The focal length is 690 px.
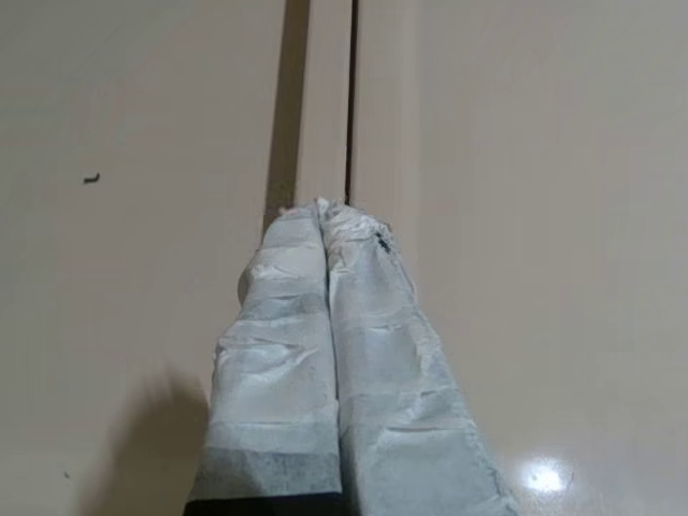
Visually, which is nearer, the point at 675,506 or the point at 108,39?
the point at 675,506

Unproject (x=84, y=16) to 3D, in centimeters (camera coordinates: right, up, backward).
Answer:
(-11.0, 10.2, -28.1)

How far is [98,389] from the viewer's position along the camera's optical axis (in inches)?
8.65

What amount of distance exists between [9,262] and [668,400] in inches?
8.85

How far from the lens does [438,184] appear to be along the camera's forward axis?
0.843ft

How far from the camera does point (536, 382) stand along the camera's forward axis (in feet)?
0.75

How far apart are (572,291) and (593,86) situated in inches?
3.43

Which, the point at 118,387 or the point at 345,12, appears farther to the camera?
the point at 345,12

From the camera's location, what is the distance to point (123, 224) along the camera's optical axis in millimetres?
244

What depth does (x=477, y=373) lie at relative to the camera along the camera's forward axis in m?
0.23

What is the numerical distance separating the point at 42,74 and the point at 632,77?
232 mm

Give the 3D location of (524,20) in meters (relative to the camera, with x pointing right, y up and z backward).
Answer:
(0.071, 0.096, -0.290)

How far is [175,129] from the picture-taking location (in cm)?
26.2

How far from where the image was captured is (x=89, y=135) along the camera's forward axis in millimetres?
258

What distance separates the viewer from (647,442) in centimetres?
22.4

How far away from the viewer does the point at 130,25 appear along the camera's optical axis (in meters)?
0.28

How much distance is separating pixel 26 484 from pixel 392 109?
183 millimetres

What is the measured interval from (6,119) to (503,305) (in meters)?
0.20

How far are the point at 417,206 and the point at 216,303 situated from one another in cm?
7.9

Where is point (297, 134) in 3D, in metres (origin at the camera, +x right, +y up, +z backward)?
(-0.019, 0.047, -0.264)

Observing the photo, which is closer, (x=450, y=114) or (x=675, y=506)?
(x=675, y=506)
